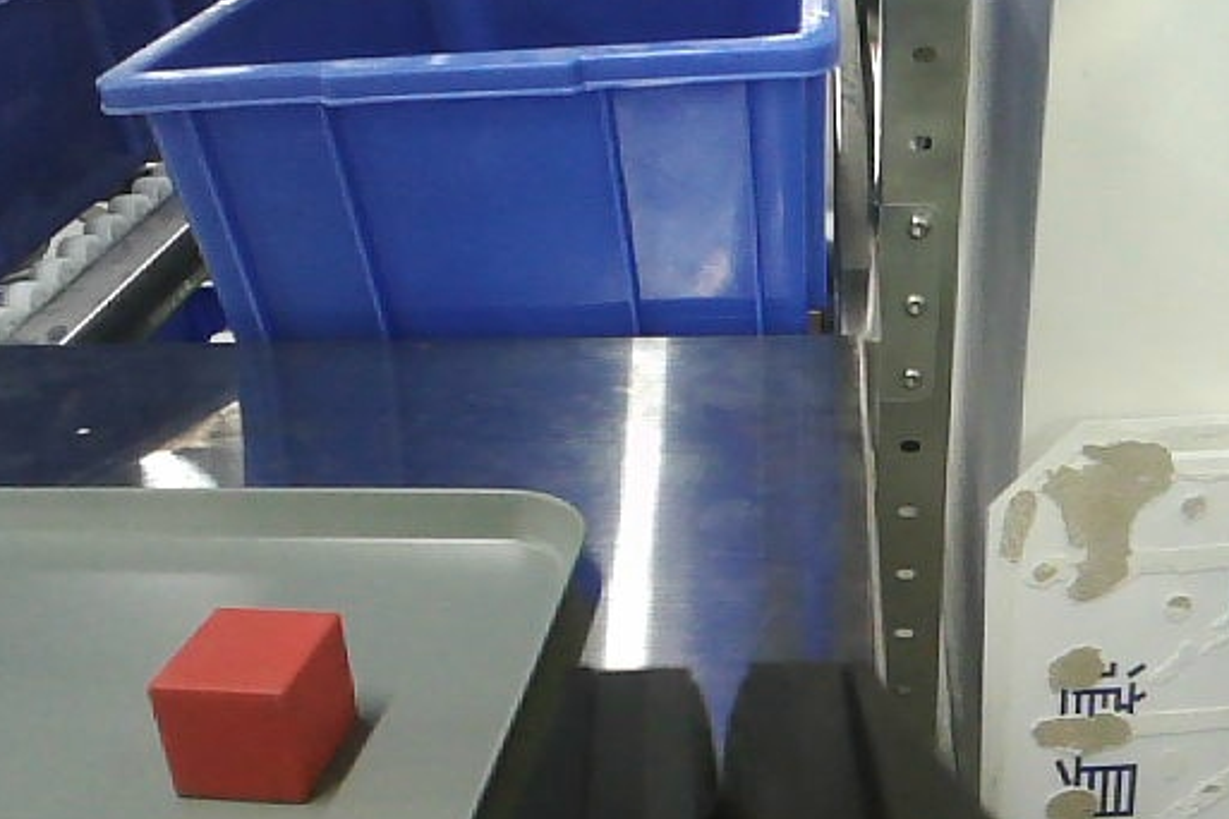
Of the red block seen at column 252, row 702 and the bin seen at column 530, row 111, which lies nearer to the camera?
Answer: red block
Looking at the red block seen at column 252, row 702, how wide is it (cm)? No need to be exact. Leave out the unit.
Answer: 5
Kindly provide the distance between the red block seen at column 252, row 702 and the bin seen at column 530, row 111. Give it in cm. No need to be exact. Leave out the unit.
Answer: 35
